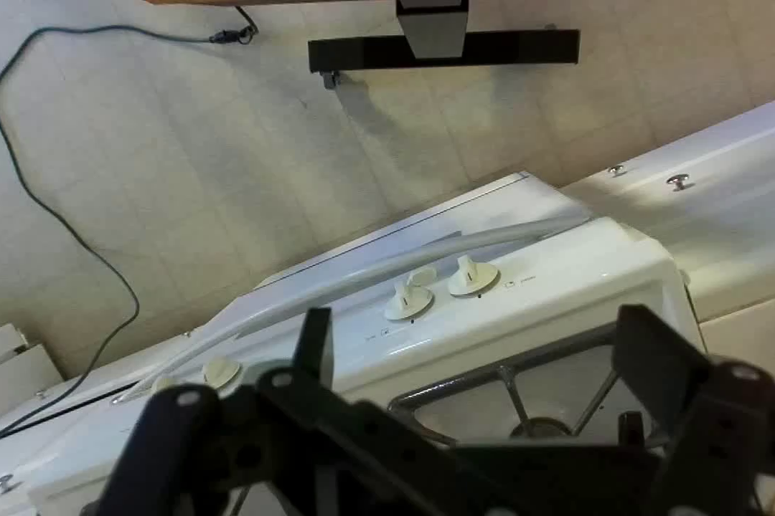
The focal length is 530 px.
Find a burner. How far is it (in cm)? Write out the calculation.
Position in the image: (545, 427)
Endpoints: (515, 427), (568, 427)
Apparent span = 568 - 515 = 53 px
Real span ≈ 5.4 cm
Distance = focal length × real span / apparent span = 530 × 5.4 / 53 = 54.0 cm
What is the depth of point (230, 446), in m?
0.11
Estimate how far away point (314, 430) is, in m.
0.09
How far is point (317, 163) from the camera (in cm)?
144.0
